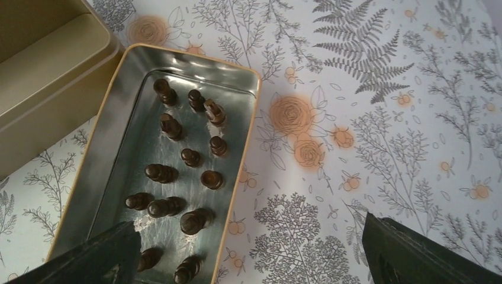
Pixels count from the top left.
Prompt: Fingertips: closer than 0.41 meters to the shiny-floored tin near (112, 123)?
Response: Yes.

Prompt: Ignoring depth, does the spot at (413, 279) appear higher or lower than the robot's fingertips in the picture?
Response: Lower.

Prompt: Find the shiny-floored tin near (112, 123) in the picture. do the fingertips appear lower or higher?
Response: Lower.

